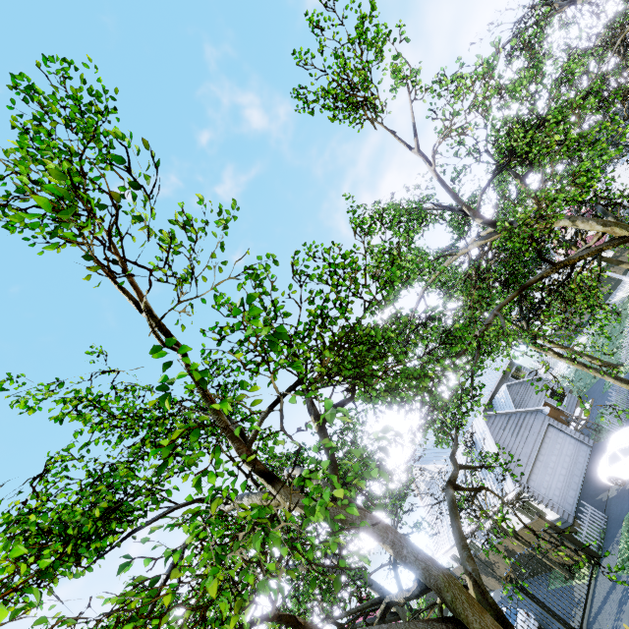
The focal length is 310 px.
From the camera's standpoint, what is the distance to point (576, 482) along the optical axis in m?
18.4

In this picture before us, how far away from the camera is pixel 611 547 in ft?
45.8

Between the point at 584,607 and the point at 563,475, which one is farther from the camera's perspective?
the point at 563,475

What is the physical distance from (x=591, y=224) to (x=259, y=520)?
13.2 m

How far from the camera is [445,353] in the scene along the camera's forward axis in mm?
22344

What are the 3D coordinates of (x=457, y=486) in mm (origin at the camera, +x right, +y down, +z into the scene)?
(3433, 4141, 7551)

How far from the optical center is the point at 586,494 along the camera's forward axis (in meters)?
17.3

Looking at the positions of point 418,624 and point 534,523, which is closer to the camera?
point 418,624

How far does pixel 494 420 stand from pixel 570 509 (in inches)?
223

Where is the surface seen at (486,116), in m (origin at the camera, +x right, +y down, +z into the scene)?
(5.10, -5.88, 9.34)

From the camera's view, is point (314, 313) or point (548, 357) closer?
point (314, 313)

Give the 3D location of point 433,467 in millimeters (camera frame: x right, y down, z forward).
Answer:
(10898, 13948, 28703)

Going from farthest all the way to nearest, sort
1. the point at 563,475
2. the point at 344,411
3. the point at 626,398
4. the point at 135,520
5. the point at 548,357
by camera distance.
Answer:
the point at 548,357
the point at 626,398
the point at 563,475
the point at 135,520
the point at 344,411

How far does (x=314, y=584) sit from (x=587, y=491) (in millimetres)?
21997

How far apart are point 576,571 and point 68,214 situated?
77.0 ft

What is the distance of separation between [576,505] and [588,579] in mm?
4509

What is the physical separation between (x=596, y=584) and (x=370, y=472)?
1902cm

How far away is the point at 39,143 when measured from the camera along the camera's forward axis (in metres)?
4.51

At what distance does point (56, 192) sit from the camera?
2.25m

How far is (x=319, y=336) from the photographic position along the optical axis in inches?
270

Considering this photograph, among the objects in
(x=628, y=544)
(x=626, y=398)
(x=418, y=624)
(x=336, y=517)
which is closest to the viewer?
(x=336, y=517)

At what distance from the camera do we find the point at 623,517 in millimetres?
14344

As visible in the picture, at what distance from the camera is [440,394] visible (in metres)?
6.48
